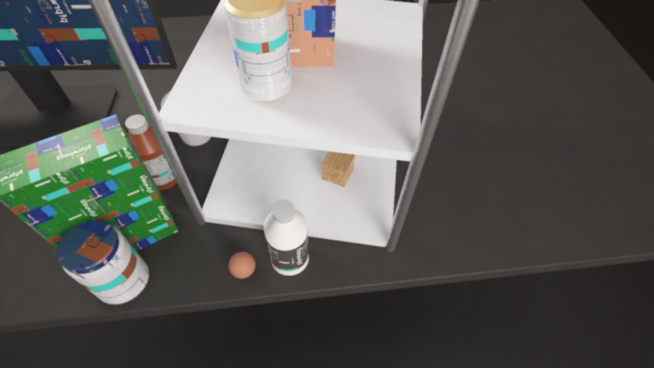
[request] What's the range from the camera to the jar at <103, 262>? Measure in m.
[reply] 0.510 meters.
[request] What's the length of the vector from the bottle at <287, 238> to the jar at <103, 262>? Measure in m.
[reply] 0.233 meters.
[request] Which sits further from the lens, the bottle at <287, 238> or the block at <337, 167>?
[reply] The block.
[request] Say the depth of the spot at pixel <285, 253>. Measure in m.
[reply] 0.565 meters.
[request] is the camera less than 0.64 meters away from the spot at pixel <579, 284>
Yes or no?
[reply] No.
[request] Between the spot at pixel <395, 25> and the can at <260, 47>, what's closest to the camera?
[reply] The can at <260, 47>.
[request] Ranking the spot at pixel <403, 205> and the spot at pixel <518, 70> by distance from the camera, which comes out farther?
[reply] The spot at pixel <518, 70>.
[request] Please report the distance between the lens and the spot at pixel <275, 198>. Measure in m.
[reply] 0.694 meters.
